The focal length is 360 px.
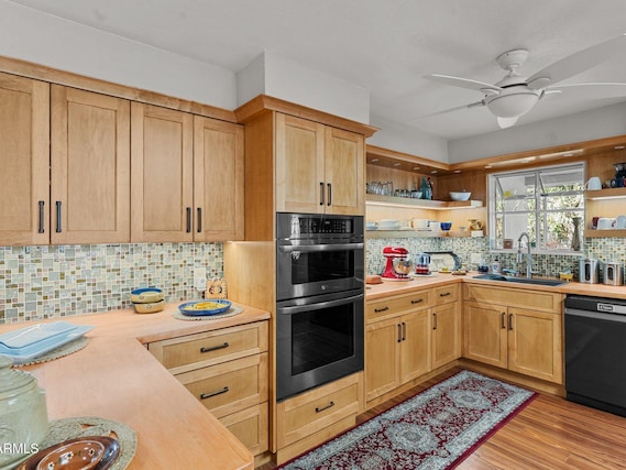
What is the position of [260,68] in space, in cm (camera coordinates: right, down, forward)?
(-34, -107, 235)

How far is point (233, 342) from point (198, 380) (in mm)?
274

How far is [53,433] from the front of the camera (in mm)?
886

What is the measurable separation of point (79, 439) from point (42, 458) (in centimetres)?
8

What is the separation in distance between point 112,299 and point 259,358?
102 cm

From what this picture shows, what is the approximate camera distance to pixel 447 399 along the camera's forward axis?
3107mm

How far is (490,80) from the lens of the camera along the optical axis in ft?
9.05

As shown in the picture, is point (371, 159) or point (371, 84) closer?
point (371, 84)

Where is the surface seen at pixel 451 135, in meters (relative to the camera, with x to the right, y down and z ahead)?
(1.64, -1.17, 4.31)

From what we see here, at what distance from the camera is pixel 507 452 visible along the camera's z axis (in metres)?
2.36

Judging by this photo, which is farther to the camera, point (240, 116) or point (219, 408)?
point (240, 116)

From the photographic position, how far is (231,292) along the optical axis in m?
2.71

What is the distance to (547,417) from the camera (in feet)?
9.25

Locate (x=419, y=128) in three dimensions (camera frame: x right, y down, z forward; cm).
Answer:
(117, -117, 401)

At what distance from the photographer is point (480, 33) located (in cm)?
210

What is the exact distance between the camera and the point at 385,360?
118 inches

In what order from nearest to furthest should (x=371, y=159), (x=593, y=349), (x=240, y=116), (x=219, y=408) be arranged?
(x=219, y=408) → (x=240, y=116) → (x=593, y=349) → (x=371, y=159)

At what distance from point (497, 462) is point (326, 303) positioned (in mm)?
1436

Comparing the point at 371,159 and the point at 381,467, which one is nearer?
the point at 381,467

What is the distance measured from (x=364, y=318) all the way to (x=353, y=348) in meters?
0.24

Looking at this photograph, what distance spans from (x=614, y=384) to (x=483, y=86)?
255 cm

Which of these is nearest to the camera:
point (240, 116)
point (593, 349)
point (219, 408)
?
point (219, 408)

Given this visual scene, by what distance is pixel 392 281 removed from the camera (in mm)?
3605
